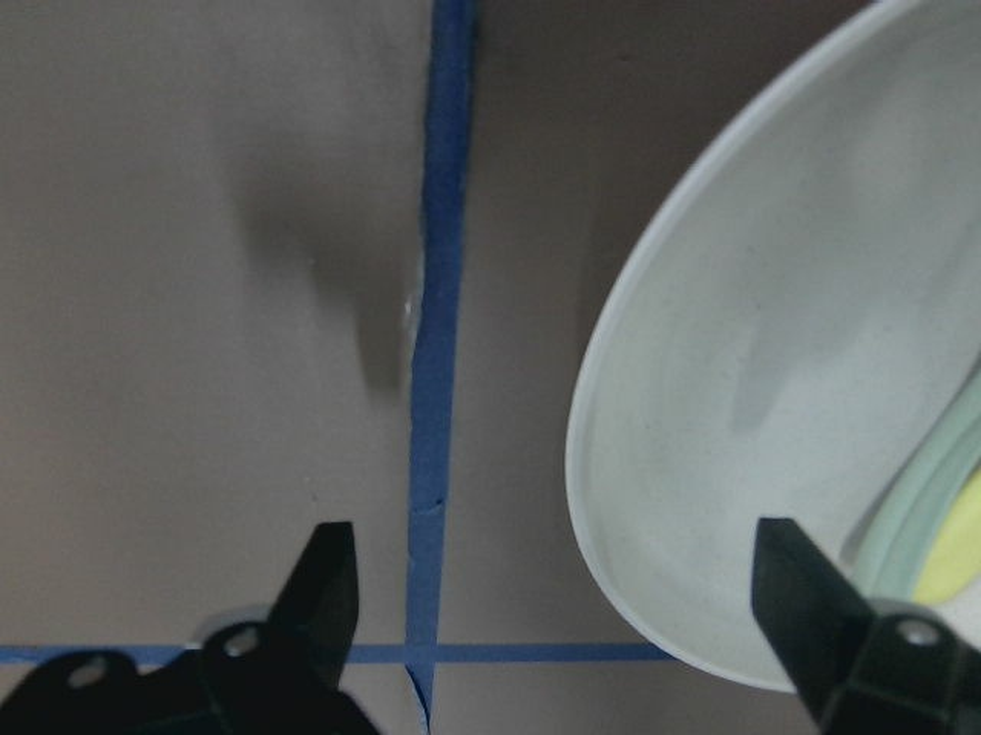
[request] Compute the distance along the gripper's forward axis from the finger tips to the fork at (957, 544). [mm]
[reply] 33
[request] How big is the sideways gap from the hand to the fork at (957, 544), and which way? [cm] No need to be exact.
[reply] right by 11
